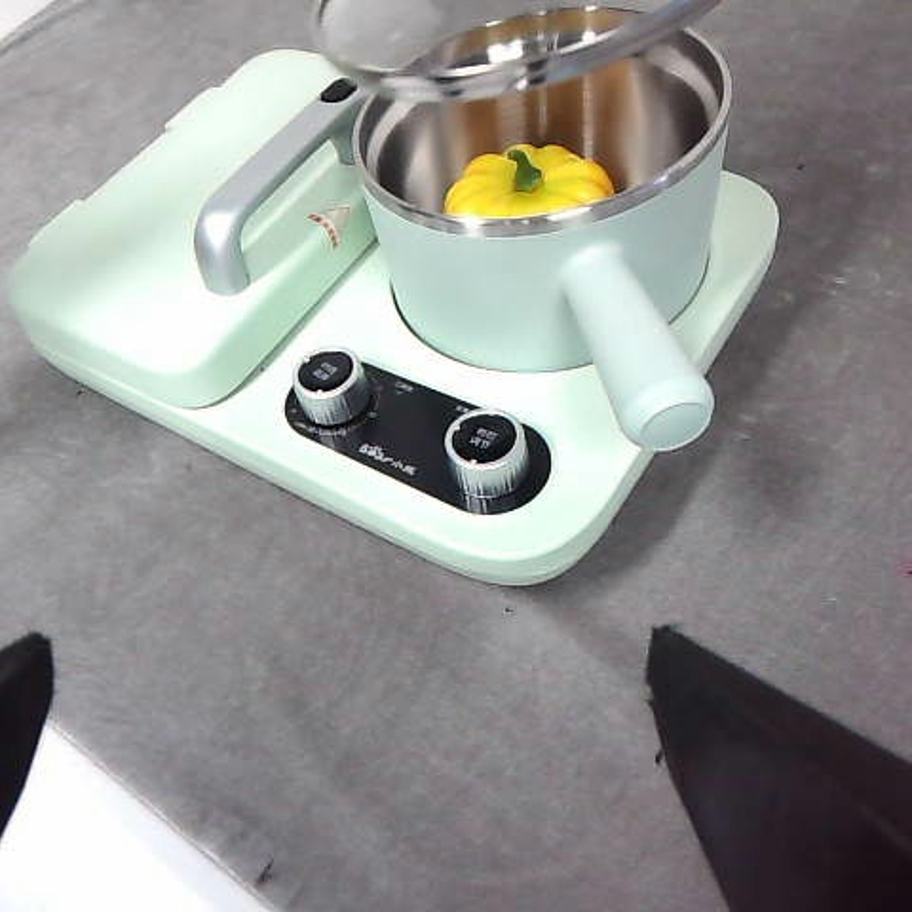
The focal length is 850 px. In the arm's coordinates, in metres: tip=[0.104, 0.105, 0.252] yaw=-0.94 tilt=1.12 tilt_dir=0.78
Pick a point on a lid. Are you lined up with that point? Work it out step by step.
Lid: pixel (504, 38)
Going straight down, the gripper lands: below the picture
Offset right in the picture ≈ 0.050 m
Offset up in the picture ≈ 0.352 m
Picture right, in the arm's axes = (cos(yaw), sin(yaw)) = (cos(-0.94), sin(-0.94)) = (0.590, -0.808)
Picture up, in the arm's axes = (-sin(yaw), cos(yaw)) = (0.808, 0.590)
Move = offset right × picture right + offset up × picture up = 0.050 × (0.590, -0.808) + 0.352 × (0.808, 0.590) = (0.314, 0.167) m
Goal = tip + move = (0.104, 0.105) + (0.314, 0.167) = (0.418, 0.272) m
Length of the move = √(0.314² + 0.167²) = 0.356 m
Lined up (within 0.02 m)? 0.356 ≥ 0.02, so no
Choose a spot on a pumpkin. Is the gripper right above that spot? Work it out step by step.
Pumpkin: pixel (527, 181)
Going straight down, the gripper lands: below the picture
Offset right in the picture ≈ 0.049 m
Offset up in the picture ≈ 0.290 m
Picture right, in the arm's axes = (cos(yaw), sin(yaw)) = (cos(-0.94), sin(-0.94)) = (0.590, -0.808)
Picture up, in the arm's axes = (-sin(yaw), cos(yaw)) = (0.808, 0.590)
Move = offset right × picture right + offset up × picture up = 0.049 × (0.590, -0.808) + 0.290 × (0.808, 0.590) = (0.263, 0.132) m
Goal = tip + move = (0.104, 0.105) + (0.263, 0.132) = (0.367, 0.237) m
Length of the move = √(0.263² + 0.132²) = 0.294 m
Lined up (within 0.02 m)? 0.294 ≥ 0.02, so no
